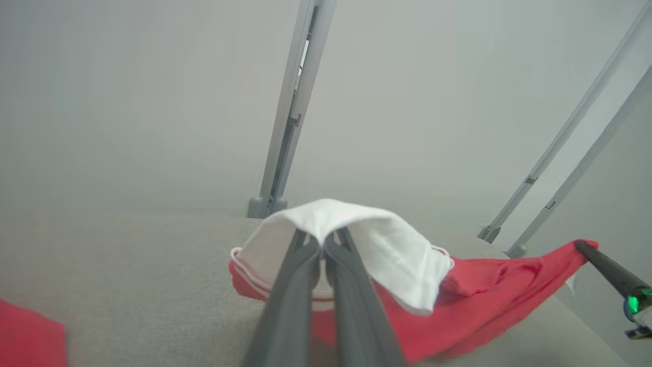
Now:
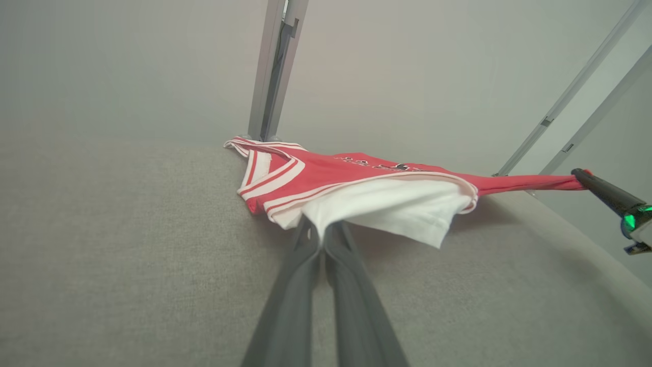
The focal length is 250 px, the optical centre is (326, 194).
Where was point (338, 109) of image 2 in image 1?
[335, 177]
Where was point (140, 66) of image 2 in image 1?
[177, 151]
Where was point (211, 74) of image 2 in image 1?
[231, 156]
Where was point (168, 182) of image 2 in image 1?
[200, 261]
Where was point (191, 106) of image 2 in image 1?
[213, 179]
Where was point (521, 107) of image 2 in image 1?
[502, 170]
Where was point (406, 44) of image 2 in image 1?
[390, 127]
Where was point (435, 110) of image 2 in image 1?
[421, 176]
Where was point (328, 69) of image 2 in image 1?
[326, 148]
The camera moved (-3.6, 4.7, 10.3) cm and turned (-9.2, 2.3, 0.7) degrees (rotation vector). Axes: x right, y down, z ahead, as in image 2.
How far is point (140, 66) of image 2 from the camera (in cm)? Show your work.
Same point in image 1: (177, 151)
Lens distortion: too large to triangulate
Estimated depth ≈ 43.6 cm
